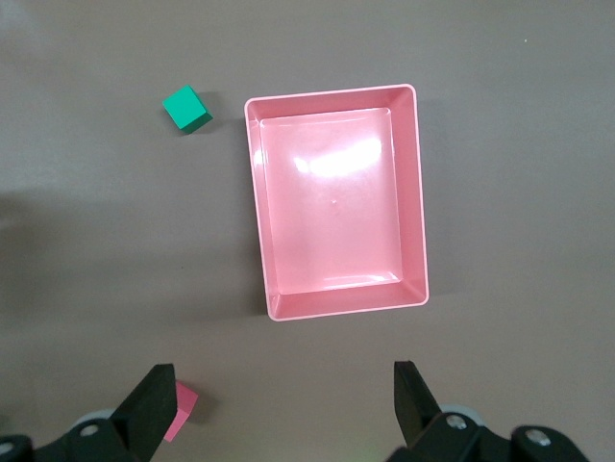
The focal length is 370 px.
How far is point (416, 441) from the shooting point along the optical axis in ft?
0.319

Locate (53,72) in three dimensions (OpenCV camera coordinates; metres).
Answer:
(-0.409, -0.255, 0.588)

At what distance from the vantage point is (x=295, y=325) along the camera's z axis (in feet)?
2.145

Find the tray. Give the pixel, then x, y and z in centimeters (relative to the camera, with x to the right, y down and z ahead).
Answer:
[413,192], at (15.7, -6.0, 56.4)

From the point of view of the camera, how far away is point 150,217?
622 mm

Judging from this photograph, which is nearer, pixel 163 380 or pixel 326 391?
pixel 163 380

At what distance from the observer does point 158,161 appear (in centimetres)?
61.1

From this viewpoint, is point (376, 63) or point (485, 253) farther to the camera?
point (485, 253)

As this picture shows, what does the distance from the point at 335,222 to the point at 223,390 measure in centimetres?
36.1

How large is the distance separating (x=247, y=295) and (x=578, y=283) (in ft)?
1.934

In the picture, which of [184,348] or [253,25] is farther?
[184,348]

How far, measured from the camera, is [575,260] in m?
0.655

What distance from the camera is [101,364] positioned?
0.651 meters

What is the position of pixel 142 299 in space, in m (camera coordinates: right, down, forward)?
(-0.289, 0.116, 0.639)

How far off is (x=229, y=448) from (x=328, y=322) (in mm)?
300

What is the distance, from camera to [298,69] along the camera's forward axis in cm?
59.9

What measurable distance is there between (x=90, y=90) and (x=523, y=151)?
2.369 ft

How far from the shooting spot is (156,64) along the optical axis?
591mm
